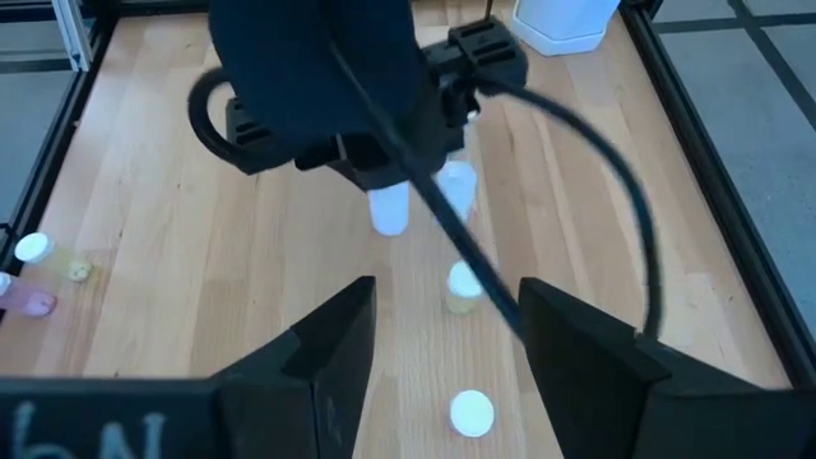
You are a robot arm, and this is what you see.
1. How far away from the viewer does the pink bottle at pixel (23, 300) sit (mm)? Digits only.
367
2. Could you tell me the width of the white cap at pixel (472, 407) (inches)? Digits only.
1.0
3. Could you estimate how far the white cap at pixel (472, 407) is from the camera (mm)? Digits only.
251
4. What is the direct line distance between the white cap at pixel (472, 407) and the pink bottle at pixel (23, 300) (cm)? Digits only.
40.4
